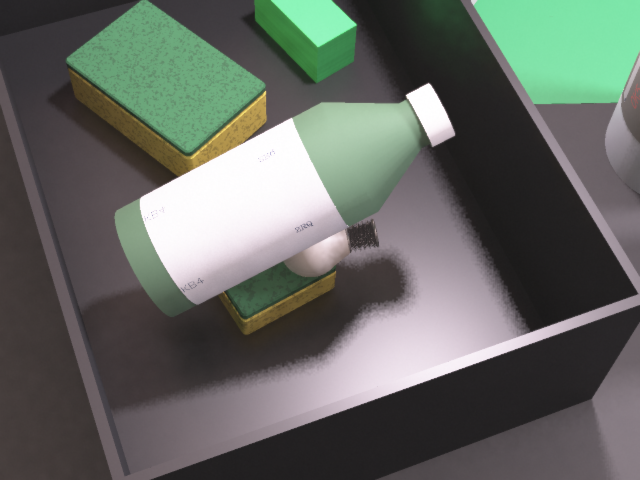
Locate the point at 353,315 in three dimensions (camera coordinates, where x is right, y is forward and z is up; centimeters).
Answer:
(2.0, 62.9, -4.4)

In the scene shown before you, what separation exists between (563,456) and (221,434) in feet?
0.62

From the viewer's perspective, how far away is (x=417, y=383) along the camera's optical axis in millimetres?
481

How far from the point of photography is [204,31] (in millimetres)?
738

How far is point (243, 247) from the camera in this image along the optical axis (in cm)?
53.9

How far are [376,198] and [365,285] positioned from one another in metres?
0.11

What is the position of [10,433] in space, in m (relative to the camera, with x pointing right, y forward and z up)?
(-0.169, 0.590, -0.106)

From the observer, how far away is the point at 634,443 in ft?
1.96

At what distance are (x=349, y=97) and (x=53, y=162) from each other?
7.70 inches

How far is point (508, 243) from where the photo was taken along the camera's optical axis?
0.64 m

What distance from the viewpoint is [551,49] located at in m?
0.74

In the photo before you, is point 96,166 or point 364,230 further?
point 96,166

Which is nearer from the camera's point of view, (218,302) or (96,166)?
(218,302)

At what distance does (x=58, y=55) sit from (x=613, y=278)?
15.79 inches

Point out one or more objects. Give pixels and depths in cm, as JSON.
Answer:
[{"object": "bottle", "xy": [274, 196], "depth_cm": 53.2}]

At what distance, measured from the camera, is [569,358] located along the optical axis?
53.2 cm

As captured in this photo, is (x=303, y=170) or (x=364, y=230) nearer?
(x=303, y=170)

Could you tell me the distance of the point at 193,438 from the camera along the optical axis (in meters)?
0.59
